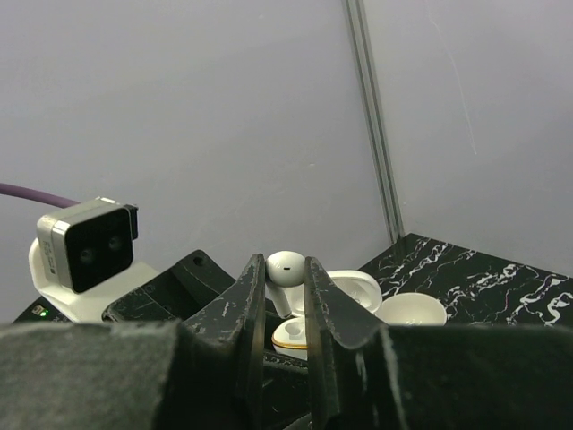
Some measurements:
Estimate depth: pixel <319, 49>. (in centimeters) 72.5cm
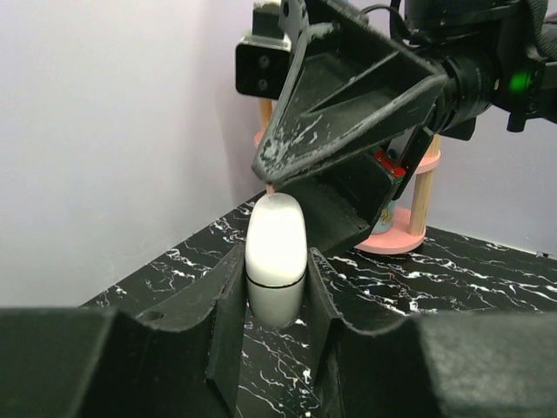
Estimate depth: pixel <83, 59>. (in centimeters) 51.4cm
